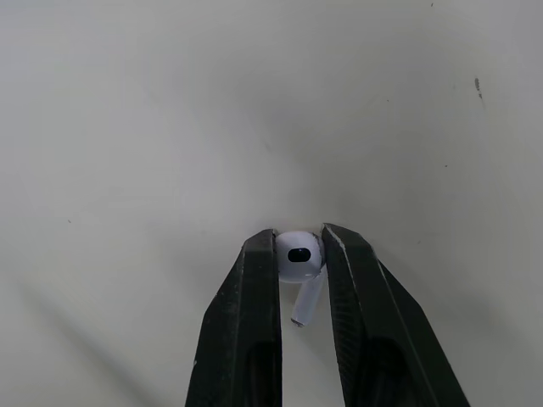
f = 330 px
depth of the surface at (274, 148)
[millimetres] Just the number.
98
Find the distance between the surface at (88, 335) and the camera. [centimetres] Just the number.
11.9
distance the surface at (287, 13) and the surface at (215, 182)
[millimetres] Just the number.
51
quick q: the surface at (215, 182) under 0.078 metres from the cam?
No
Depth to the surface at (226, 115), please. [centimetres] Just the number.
9.6
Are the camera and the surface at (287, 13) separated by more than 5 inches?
No
